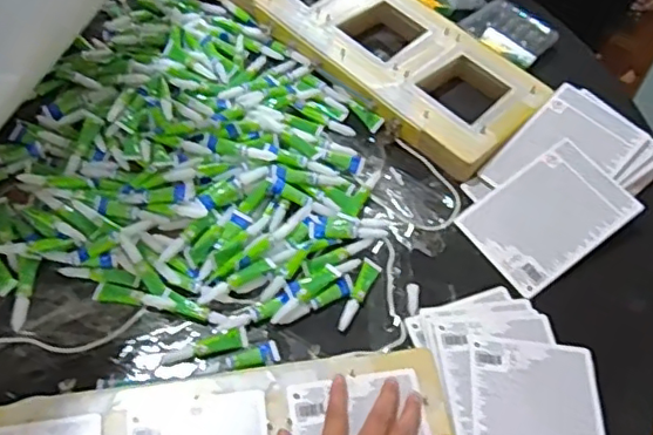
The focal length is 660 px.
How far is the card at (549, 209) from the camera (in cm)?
71.3
